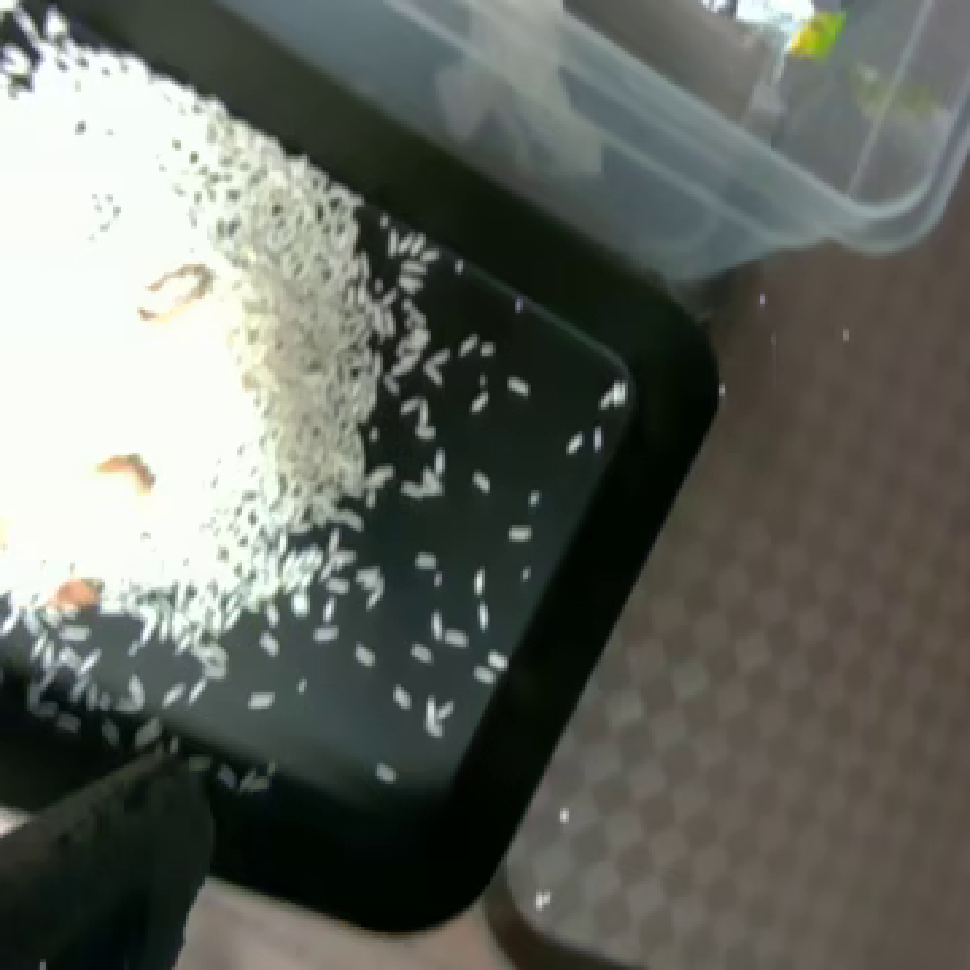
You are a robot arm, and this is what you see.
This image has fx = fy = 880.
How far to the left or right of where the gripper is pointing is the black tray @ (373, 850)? 0.067 m left
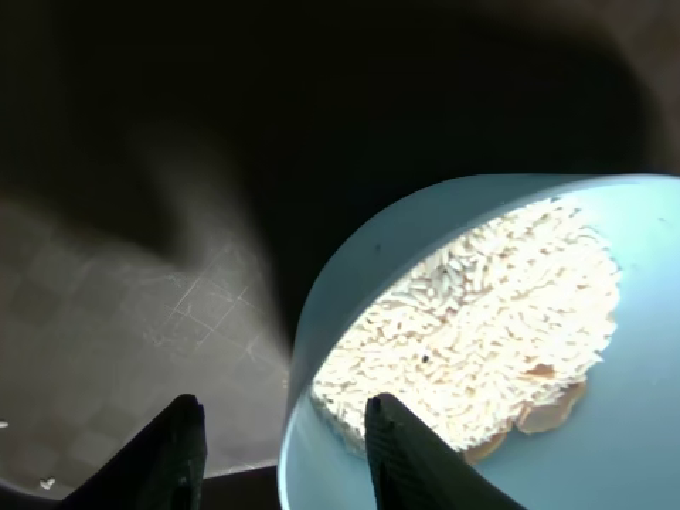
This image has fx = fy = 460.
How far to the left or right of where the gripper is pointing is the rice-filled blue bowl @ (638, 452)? 0.101 m right
